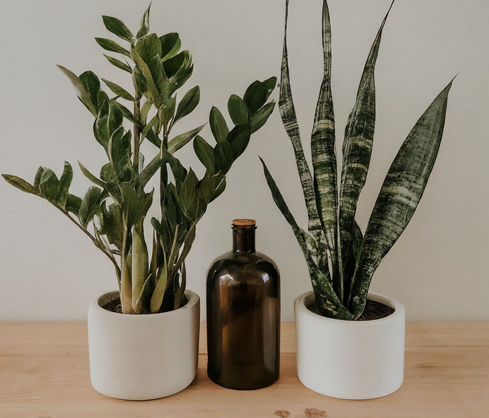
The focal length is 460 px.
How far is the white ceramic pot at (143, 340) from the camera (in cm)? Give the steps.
Endpoints: (88, 345), (199, 345)
Physical size ≈ 14.2 cm
Size in pixels = 199 − 88 = 111 px
Distance = focal length × physical size / size in pixels = 460 × 14.2 / 111 = 58.8 cm
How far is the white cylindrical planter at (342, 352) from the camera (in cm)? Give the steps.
Endpoints: (295, 343), (405, 343)
Physical size ≈ 14.1 cm
Size in pixels = 405 − 295 = 110 px
Distance = focal length × physical size / size in pixels = 460 × 14.1 / 110 = 59.0 cm
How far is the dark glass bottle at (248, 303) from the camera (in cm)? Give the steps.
Endpoints: (244, 218), (242, 390)
Physical size ≈ 23.3 cm
Size in pixels = √((244 − 242)² + (390 − 218)²) = 172 px
Distance = focal length × physical size / size in pixels = 460 × 23.3 / 172 = 62.3 cm
